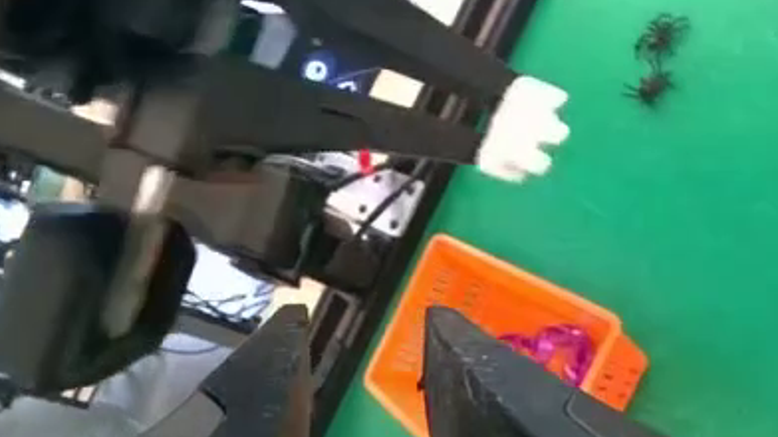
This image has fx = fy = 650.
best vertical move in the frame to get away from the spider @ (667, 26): down
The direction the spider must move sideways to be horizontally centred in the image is left.
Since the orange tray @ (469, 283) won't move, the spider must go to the left in the image to meet it.
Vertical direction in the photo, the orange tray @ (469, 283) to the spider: up.
